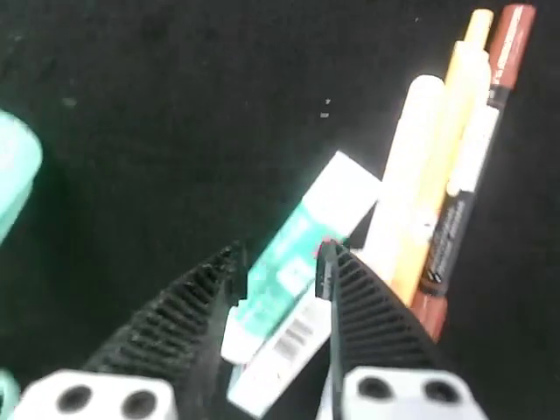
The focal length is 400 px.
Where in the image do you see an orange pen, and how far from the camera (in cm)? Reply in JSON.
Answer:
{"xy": [446, 157], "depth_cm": 14.4}

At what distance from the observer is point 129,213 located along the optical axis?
0.158 m

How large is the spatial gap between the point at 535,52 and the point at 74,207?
18.3 centimetres

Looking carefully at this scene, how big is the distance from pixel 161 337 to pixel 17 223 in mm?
108

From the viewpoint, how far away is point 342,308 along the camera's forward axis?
10.2cm

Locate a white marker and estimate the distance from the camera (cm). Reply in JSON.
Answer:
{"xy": [407, 166], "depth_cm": 14.3}

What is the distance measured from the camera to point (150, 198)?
157 mm

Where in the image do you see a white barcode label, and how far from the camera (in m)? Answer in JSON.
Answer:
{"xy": [280, 351], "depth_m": 0.153}

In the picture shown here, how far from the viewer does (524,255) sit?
157 millimetres

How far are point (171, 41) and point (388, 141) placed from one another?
8.8cm

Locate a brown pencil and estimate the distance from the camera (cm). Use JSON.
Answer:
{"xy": [491, 97], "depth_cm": 14.1}

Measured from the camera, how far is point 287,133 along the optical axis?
0.492 feet

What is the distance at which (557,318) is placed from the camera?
0.161m

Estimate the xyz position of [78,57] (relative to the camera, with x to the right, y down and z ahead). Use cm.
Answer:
(-7.3, -5.4, 14.6)

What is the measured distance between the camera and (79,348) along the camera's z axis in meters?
0.172

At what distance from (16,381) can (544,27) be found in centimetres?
25.8

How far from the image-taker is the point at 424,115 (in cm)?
14.0

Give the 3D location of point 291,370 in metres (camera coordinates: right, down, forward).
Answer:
(0.006, 0.065, 0.155)
